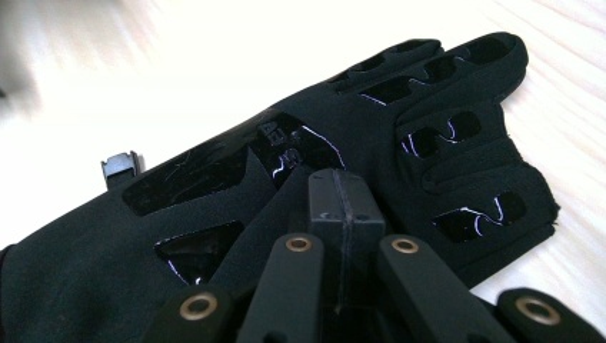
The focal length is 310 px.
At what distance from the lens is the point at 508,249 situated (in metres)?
0.091

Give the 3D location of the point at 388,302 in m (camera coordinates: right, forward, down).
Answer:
(0.019, 0.069, 0.029)

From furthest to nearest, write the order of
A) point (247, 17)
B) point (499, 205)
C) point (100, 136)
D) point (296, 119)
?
point (247, 17), point (100, 136), point (296, 119), point (499, 205)

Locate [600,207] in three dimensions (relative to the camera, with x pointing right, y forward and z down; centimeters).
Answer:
(11.2, 11.6, 1.4)

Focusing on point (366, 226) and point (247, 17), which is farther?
point (247, 17)

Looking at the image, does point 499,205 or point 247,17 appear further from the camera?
point 247,17

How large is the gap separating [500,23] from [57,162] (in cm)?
21.7

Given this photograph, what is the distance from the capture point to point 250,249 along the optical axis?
95 millimetres

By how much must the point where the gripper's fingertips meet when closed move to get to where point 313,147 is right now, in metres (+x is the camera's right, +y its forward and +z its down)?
(-0.005, 0.000, -0.015)

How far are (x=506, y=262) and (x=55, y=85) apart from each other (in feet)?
0.676

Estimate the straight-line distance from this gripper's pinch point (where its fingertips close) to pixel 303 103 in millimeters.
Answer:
36

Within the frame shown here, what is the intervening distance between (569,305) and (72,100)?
22.2cm

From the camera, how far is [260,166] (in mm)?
109

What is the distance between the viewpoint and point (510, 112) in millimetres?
125

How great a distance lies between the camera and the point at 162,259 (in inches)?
3.72

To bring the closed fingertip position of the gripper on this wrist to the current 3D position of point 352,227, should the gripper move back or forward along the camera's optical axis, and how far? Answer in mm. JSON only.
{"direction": "back", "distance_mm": 38}

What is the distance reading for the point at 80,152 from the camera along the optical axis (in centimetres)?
13.8

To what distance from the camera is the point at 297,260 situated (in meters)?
0.065

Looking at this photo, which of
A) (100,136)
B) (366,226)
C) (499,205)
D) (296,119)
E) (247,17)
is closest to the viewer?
(366,226)

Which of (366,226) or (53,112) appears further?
(53,112)

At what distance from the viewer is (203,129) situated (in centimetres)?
13.8

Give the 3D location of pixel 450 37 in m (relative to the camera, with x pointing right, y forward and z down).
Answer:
(0.070, 0.146, -0.063)

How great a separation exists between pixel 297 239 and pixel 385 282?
21 millimetres

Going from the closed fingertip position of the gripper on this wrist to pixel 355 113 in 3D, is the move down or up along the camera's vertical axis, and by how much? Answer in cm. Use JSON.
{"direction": "up", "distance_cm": 2.9}

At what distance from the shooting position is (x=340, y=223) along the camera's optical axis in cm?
7.4

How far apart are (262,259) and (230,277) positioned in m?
0.011

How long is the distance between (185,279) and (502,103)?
0.131 meters
